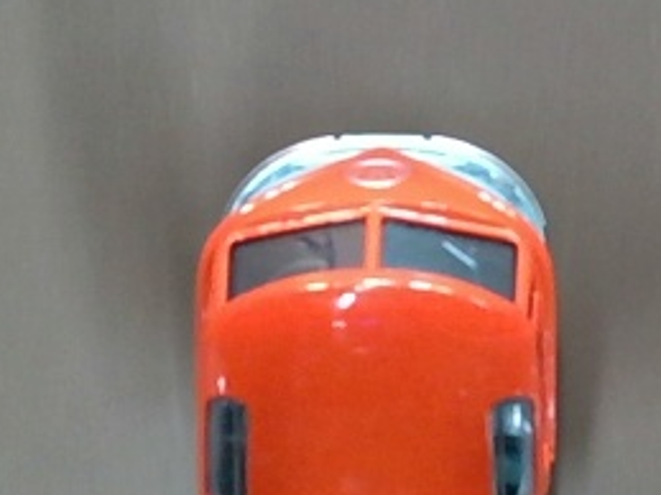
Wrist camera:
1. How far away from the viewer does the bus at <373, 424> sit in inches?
4.5 in
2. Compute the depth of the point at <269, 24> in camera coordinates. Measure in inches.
6.2 in
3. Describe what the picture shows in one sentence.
A shiny orange-red toy van with a two-part windshield and a pale front edge sits against a plain grey-brown surface.
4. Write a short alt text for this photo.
Orange-red toy van, close up
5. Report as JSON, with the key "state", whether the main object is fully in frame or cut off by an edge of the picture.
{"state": "cut off"}
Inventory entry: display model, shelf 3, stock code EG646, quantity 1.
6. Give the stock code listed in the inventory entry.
The stock code is EG646.
